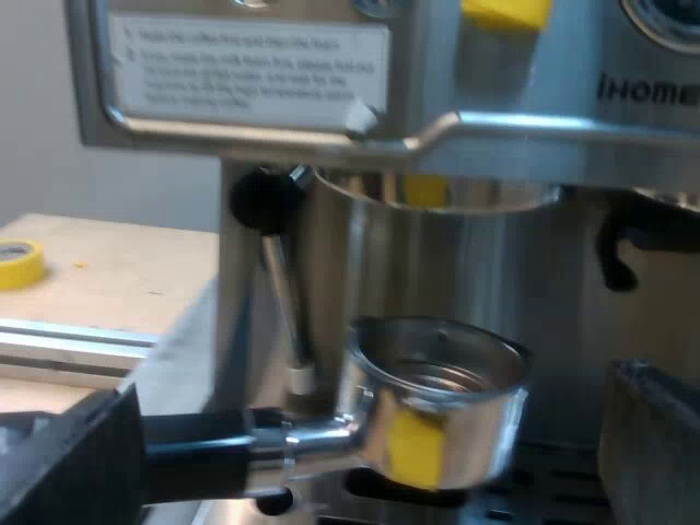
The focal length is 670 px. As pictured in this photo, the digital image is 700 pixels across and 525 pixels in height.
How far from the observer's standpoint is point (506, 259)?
0.302m

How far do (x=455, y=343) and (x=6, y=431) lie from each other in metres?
0.149

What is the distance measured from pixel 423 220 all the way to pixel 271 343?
10.2 cm

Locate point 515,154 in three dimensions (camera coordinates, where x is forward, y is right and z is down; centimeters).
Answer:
(17.1, 4.0, -3.1)

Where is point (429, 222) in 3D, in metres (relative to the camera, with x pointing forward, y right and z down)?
(0.299, 0.031, -0.023)

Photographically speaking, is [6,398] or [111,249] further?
[111,249]

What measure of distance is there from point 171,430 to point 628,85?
0.517 feet

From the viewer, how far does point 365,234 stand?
1.005ft

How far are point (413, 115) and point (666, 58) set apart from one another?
6.0 cm

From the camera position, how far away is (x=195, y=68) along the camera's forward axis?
0.568ft

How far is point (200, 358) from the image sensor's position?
1.320 ft

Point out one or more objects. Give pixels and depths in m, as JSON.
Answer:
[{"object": "yellow tape roll", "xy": [20, 263], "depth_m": 0.564}, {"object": "metal holder", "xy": [438, 421], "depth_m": 0.198}, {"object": "espresso machine", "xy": [515, 97], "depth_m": 0.166}, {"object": "steam wand", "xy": [282, 294], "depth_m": 0.317}]

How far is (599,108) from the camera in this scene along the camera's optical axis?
165mm

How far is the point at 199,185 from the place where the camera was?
2.410 ft

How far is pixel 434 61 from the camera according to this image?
16.5cm

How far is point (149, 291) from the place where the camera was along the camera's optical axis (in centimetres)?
57.8

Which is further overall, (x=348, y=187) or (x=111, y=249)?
(x=111, y=249)

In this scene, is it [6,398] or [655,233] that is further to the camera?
[6,398]
